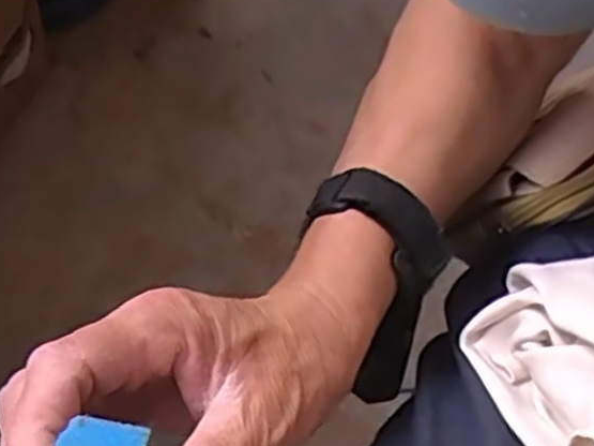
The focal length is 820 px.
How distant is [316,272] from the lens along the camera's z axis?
1.129 feet

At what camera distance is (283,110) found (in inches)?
41.25

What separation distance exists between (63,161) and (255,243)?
9.98 inches

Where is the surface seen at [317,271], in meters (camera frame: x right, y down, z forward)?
(0.007, 0.020, 0.344)

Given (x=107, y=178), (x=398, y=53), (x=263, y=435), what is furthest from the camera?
(x=107, y=178)

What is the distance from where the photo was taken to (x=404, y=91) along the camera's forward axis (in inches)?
16.17

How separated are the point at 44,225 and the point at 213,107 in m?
0.269

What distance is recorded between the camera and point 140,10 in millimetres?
1128

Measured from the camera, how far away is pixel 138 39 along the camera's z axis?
1.025 meters

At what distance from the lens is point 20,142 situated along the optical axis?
0.926m

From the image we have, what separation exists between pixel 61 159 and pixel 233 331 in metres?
0.720

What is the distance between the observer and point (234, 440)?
0.259 m

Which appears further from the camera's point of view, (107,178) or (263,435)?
(107,178)

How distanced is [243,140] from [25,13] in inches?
11.81

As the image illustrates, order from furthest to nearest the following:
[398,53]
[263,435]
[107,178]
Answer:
[107,178]
[398,53]
[263,435]

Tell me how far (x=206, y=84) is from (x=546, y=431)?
786 mm

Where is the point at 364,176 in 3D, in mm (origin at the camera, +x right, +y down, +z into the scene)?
(28, -20, 368)

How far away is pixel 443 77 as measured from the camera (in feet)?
1.345

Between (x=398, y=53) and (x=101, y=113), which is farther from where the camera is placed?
(x=101, y=113)

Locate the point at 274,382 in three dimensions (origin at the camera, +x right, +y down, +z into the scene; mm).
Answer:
(-9, 55, 283)

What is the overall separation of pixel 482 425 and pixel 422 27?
200 millimetres

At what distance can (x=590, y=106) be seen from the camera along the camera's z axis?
1.543 ft
